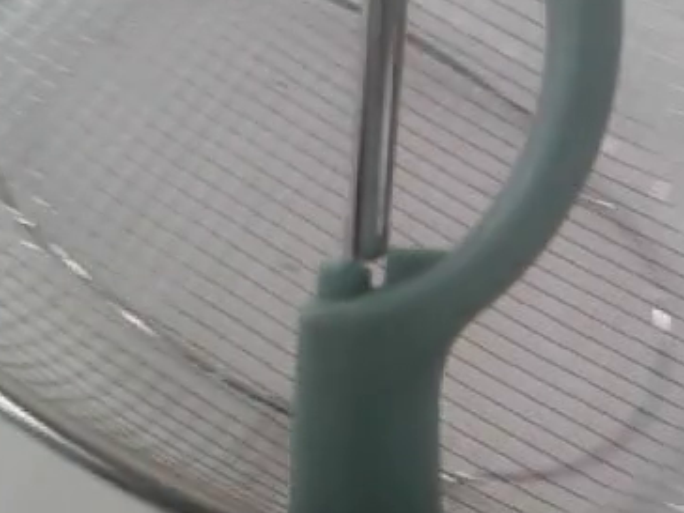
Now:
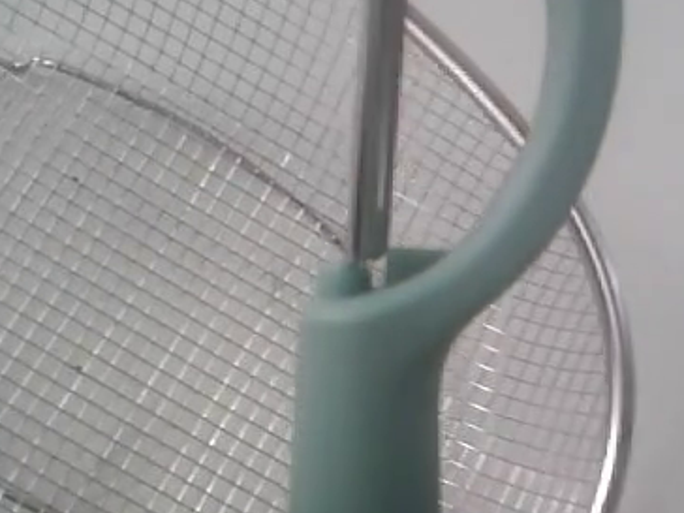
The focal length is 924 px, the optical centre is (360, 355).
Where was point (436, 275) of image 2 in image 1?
moved
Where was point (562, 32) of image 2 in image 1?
moved
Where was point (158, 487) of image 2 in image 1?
hidden
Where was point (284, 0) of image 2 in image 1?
out of view
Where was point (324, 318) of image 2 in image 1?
moved
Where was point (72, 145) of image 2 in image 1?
[279, 44]
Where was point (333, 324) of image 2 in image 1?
moved
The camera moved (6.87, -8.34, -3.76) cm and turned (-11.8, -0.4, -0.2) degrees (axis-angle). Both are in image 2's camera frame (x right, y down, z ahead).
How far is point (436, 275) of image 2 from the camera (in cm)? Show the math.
Match in image 1: it moved, so can't triangulate
Depth by eye ≈ 10.4 cm
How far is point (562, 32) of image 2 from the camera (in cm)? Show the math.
Match in image 1: it moved, so can't triangulate
Depth by eye ≈ 10.4 cm
